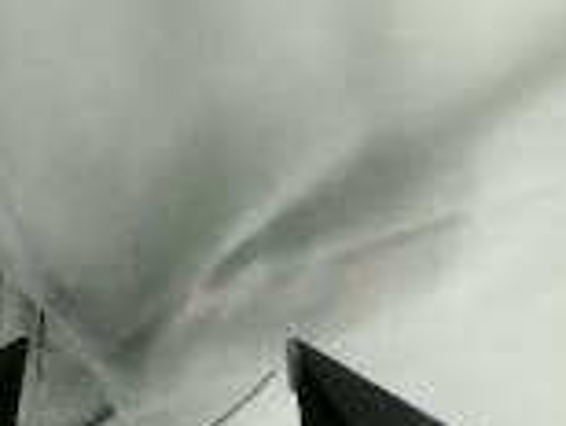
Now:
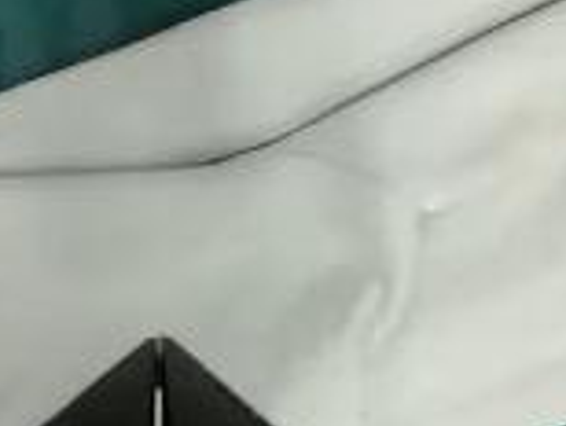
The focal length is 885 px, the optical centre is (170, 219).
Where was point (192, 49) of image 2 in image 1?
out of view
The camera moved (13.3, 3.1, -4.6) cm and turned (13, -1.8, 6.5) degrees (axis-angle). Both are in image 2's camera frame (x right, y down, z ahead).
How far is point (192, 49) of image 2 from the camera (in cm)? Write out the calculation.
Match in image 1: out of view, so can't triangulate
Depth by eye: about 23.9 cm
